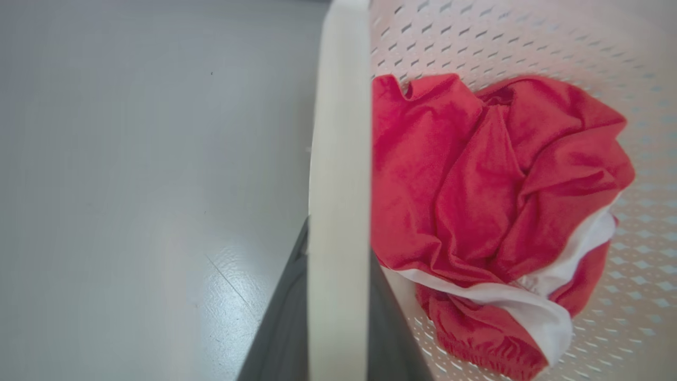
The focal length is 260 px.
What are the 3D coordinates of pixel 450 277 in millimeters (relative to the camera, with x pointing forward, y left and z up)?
(173, -78, -64)

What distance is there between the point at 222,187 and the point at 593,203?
0.814 feet

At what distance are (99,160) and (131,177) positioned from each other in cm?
2.7

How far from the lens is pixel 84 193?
0.621 feet

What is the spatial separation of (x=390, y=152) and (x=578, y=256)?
0.428 ft

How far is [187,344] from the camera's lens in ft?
0.664

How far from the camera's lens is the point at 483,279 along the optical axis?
15.9 cm

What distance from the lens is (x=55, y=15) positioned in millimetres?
185

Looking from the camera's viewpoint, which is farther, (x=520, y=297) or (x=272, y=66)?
(x=272, y=66)

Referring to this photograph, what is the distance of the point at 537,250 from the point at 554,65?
122mm

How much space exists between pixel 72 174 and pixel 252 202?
135 mm

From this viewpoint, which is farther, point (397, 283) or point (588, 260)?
point (397, 283)

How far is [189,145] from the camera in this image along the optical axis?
0.666 feet

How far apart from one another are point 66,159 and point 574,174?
351 millimetres

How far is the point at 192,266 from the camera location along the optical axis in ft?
0.665

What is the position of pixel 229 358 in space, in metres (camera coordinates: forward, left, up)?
(0.207, 0.086, -0.144)

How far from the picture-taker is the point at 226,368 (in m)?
0.207

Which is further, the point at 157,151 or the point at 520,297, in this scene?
the point at 157,151

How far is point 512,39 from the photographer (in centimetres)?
15.2

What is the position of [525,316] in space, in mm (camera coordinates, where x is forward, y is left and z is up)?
(132, -100, -71)

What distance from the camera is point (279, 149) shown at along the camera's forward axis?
21.3 centimetres
